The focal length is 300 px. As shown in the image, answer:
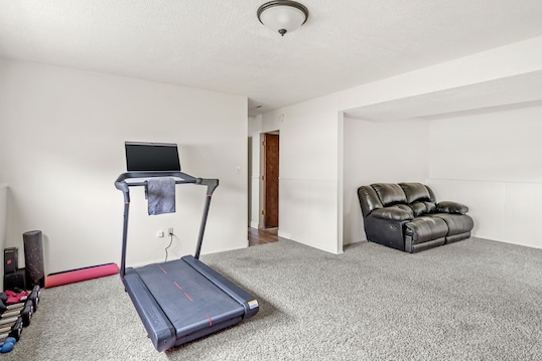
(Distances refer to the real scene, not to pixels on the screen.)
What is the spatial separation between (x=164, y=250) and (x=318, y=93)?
10.3 ft

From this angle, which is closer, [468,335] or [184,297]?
[468,335]

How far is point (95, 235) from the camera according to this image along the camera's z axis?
3695mm

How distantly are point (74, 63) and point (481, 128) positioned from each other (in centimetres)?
630

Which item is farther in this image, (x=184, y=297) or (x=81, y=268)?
(x=81, y=268)

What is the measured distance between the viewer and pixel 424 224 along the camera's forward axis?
4.32 meters

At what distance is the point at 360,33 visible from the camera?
2.40 metres

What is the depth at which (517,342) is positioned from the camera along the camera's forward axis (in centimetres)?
210

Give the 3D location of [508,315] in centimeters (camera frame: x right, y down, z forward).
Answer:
(202, 115, 248)

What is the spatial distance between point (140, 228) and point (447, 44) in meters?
4.00

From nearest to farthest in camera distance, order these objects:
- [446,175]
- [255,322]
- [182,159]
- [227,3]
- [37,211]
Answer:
[227,3] < [255,322] < [37,211] < [182,159] < [446,175]

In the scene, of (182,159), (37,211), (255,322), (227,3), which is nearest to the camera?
(227,3)

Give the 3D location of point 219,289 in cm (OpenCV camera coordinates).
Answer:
(-47, 99, 282)

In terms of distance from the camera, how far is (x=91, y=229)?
12.0 feet

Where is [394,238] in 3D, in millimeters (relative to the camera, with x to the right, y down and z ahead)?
(1878, 879, 4462)

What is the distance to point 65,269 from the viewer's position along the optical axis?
3.56 metres

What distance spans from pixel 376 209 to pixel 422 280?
168 cm

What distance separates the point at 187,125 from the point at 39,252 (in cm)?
219

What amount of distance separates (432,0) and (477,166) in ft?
14.8

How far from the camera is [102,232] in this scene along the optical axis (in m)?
3.73

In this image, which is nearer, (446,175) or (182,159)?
(182,159)

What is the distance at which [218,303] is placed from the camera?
2.52 m

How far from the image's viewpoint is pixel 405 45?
8.56 ft
